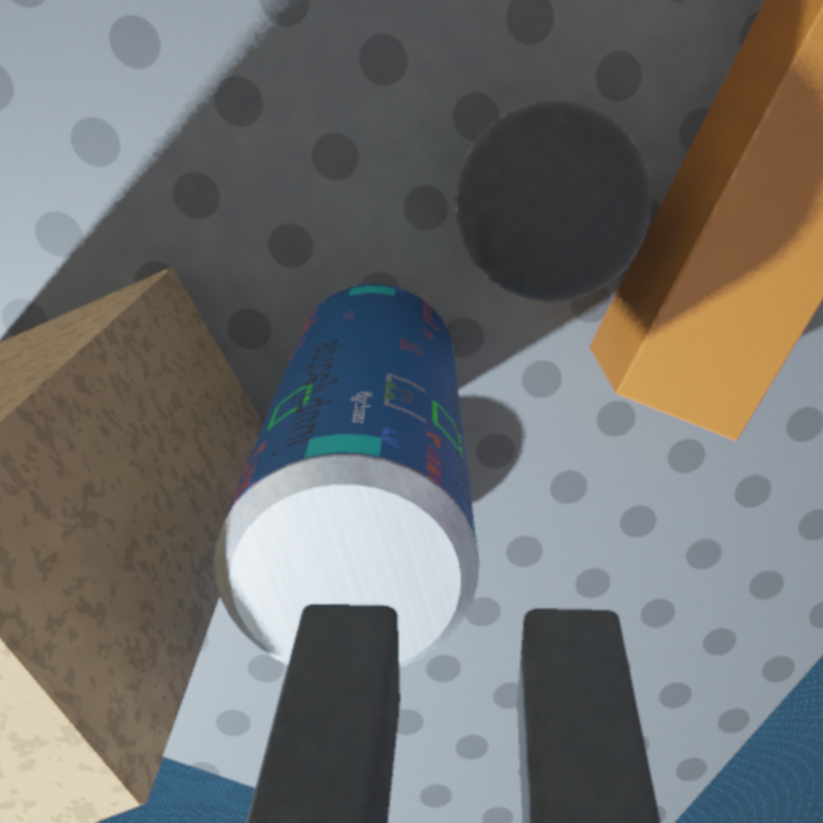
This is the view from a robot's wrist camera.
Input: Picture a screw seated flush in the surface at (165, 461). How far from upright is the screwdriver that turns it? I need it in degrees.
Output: 90°
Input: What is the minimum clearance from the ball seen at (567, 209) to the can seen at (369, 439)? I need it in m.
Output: 0.023m
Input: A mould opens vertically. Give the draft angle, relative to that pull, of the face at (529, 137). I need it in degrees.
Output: 38°
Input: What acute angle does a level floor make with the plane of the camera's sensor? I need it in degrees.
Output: 24°
